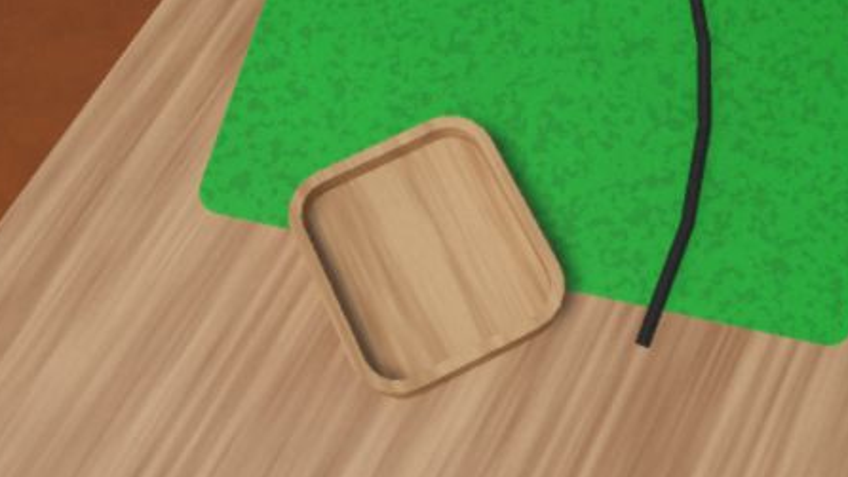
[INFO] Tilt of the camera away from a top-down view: 18 deg
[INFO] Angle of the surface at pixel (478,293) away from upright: 90 deg
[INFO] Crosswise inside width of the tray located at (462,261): 8 centimeters
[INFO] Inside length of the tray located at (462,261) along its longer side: 8 centimeters
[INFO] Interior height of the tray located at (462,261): 1 centimeter
